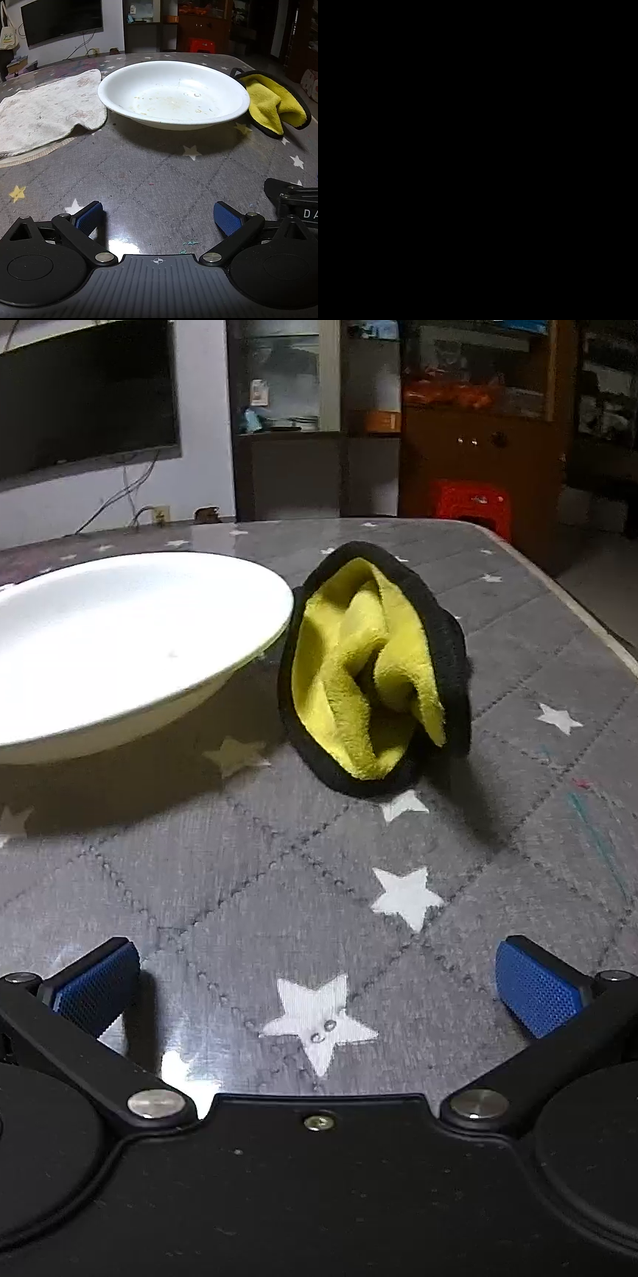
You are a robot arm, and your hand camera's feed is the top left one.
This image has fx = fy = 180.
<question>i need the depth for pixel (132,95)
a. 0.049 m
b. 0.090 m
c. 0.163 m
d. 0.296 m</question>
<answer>d. 0.296 m</answer>
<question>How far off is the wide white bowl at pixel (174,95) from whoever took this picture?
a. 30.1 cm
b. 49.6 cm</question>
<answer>a. 30.1 cm</answer>
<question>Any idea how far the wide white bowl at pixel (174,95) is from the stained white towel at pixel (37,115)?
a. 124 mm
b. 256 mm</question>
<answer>b. 256 mm</answer>
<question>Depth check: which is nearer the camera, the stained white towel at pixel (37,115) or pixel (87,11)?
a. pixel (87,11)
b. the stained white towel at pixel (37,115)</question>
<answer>b. the stained white towel at pixel (37,115)</answer>
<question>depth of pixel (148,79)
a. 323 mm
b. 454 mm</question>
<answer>a. 323 mm</answer>
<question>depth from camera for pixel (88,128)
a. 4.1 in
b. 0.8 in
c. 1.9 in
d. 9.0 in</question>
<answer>d. 9.0 in</answer>
